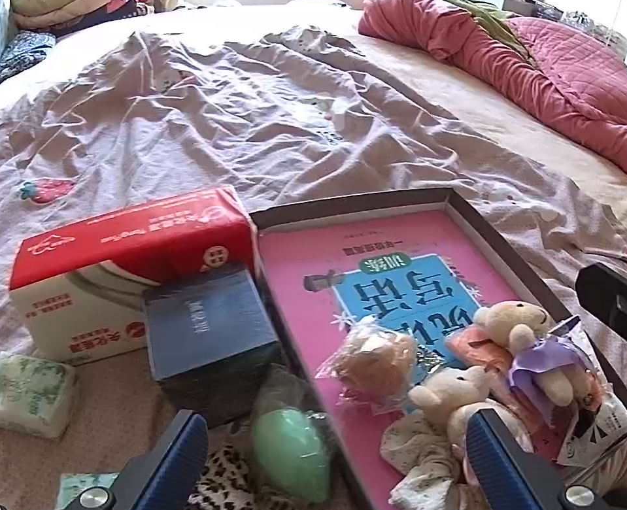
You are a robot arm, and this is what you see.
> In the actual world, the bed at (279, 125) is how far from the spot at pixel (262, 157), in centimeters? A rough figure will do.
8 cm
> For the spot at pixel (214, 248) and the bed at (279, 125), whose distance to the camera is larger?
the bed at (279, 125)
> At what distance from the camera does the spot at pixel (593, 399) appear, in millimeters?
213 mm
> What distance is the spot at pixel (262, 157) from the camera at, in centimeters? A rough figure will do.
49 cm
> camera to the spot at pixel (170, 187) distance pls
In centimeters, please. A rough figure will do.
42 cm
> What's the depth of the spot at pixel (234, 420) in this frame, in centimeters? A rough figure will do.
25 cm
